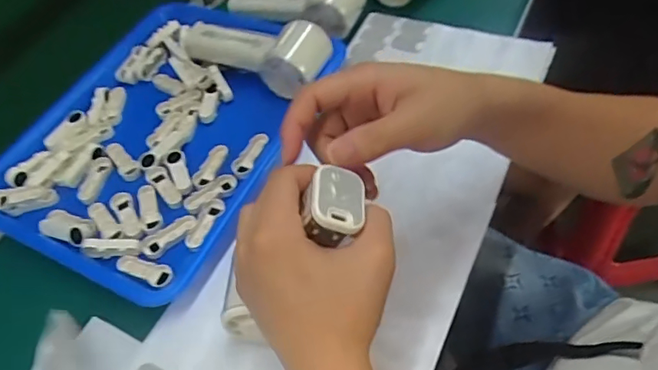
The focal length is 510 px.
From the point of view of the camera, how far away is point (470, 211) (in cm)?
43.5

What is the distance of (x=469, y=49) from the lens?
558 millimetres

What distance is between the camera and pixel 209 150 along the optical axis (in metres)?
0.481

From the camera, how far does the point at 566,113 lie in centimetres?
37.4

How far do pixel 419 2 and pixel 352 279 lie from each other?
447 mm

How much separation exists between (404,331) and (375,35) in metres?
0.341

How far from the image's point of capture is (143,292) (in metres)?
0.378

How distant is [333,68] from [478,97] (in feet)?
0.748

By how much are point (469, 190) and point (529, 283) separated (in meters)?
0.190

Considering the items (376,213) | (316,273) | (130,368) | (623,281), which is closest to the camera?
(316,273)

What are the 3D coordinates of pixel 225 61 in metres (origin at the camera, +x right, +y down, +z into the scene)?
(-0.110, -0.130, 0.533)

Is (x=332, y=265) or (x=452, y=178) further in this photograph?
(x=452, y=178)

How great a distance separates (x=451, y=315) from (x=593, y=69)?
1.762 ft

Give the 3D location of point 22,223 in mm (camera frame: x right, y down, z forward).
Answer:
(-274, 34, 430)

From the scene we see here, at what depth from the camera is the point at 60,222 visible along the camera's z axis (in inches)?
16.89

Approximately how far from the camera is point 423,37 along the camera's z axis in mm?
564

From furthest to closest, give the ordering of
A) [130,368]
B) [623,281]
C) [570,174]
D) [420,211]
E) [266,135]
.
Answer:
[623,281] → [266,135] → [420,211] → [570,174] → [130,368]

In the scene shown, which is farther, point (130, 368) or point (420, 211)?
point (420, 211)

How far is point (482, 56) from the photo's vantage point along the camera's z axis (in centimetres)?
55.0

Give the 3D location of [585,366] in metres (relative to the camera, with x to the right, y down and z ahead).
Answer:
(0.225, 0.161, 0.465)

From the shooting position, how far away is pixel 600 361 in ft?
1.510

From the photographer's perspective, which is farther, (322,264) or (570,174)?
(570,174)

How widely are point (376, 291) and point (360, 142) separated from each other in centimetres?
8.3
